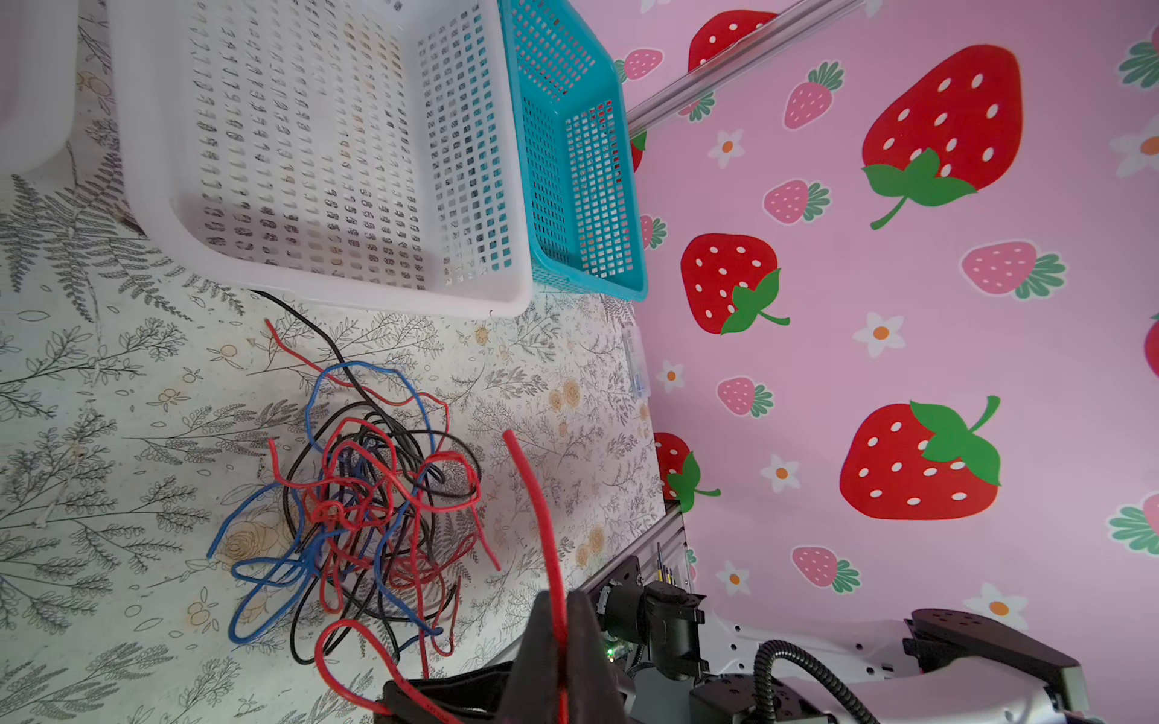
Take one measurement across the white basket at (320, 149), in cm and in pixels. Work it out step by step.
Physical span ≈ 27.6 cm
Edge pixels: (124, 158), (517, 158)
Span in the image = 517 - 124 = 393 px
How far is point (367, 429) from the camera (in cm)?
33.9
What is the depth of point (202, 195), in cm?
27.5
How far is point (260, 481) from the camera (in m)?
0.284
